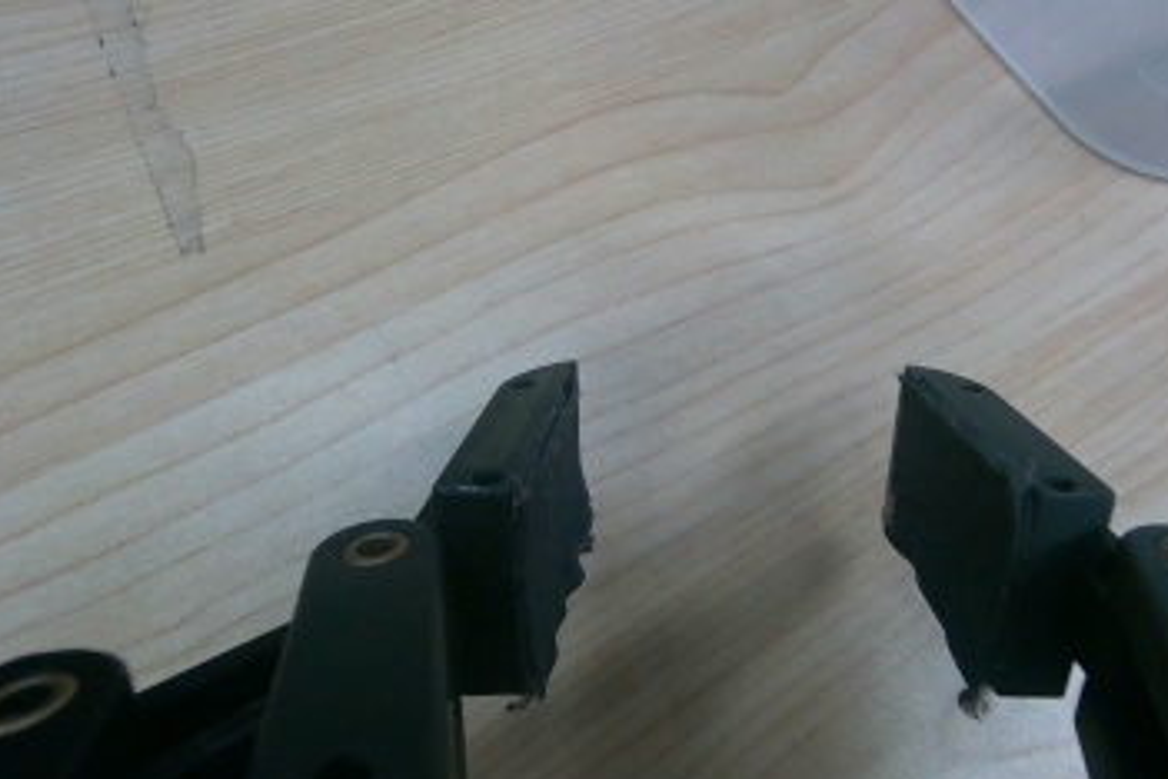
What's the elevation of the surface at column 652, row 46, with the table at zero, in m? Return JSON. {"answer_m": 0.000}
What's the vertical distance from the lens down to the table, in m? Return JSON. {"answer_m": 0.120}
